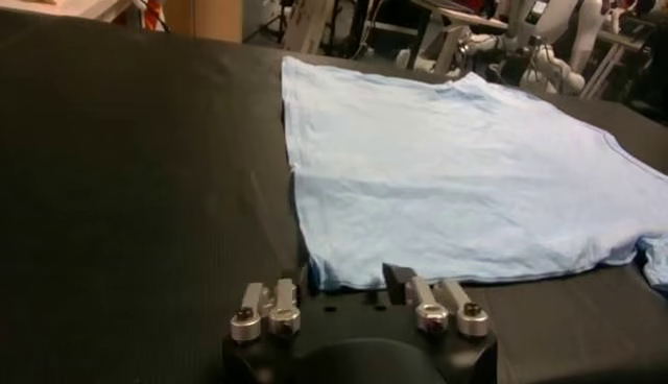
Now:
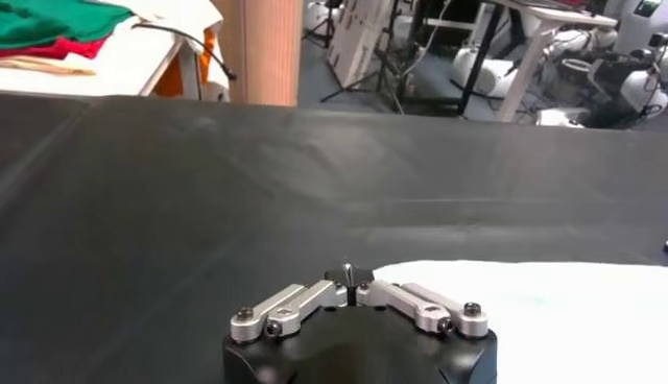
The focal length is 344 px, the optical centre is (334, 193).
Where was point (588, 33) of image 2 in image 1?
[496, 37]
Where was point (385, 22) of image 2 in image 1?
[328, 17]
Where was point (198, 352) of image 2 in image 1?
[121, 115]
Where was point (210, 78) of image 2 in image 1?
hidden
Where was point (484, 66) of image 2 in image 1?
[417, 63]
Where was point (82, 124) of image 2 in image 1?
[47, 27]
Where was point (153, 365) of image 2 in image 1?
[96, 116]
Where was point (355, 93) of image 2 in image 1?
hidden
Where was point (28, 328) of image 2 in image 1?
[25, 97]
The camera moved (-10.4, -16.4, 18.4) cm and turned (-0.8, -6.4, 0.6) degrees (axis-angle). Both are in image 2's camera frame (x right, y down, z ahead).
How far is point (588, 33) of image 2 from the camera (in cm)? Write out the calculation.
Match in image 1: (496, 37)
Lens distortion: small
Corrected for the turn = (496, 37) rotated by (0.8, 6.4, -0.6) degrees = (545, 19)
Shift in x = 545 - 588 = -43 px
Pixels from centre = 545 - 334 = 211 px
Depth = (focal length * move right - pixels from centre * move ahead) / shift = (344 * (-10.4) - 211 * 18.4) / (-43) = (-3577.6 - 3882.4) / (-43) = -7460 / (-43) = 173.5 cm
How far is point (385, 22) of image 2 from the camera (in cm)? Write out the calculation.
Match in image 1: (328, 17)
Lens distortion: small
Corrected for the turn = (328, 17) rotated by (0.8, 6.4, -0.6) degrees = (365, 10)
Shift in x = 365 - 385 = -20 px
Pixels from centre = 365 - 334 = 31 px
Depth = (focal length * move right - pixels from centre * move ahead) / shift = (344 * (-10.4) - 31 * 18.4) / (-20) = (-3577.6 - 570.4) / (-20) = -4148 / (-20) = 207.4 cm
